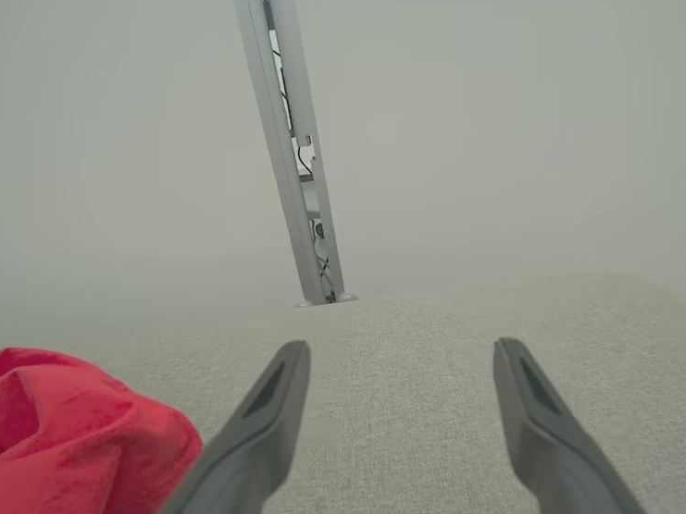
Of the garment at (8, 471) and pixel (366, 154), the one sitting further away is pixel (366, 154).
Depth comparison of pixel (660, 111) and pixel (357, 513): the farther is pixel (660, 111).
From the lens, pixel (675, 116) is about 677 mm away.
In this image, the depth of pixel (325, 6) is roughly 652 mm.
The distance from the camera to pixel (520, 440) is 79 mm.
